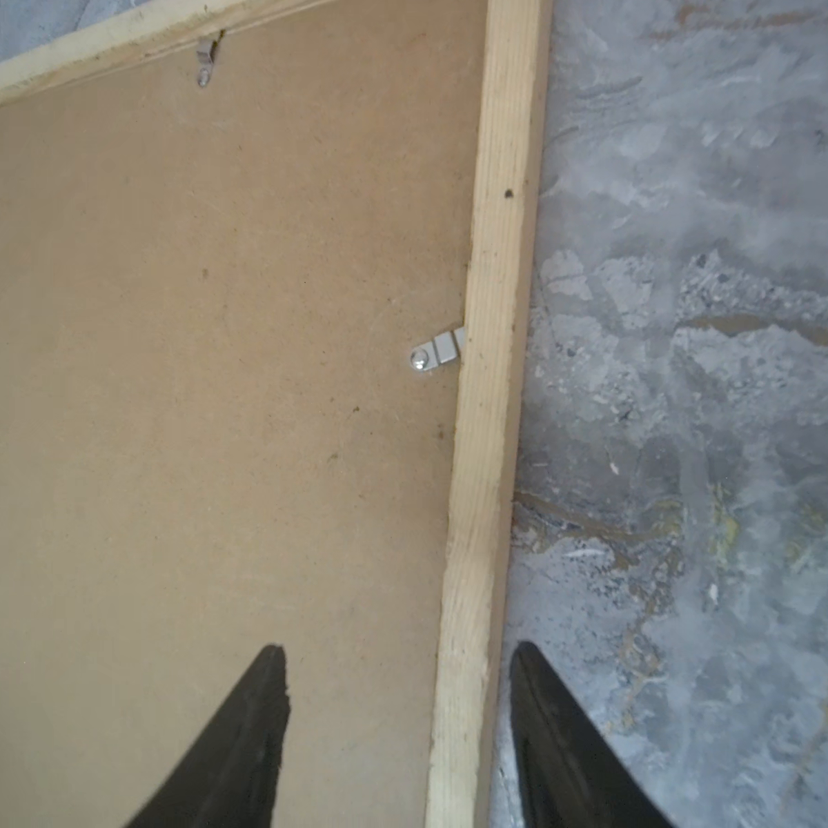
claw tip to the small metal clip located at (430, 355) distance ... 3 inches
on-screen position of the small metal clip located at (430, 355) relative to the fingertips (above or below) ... above
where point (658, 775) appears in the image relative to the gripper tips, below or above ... below
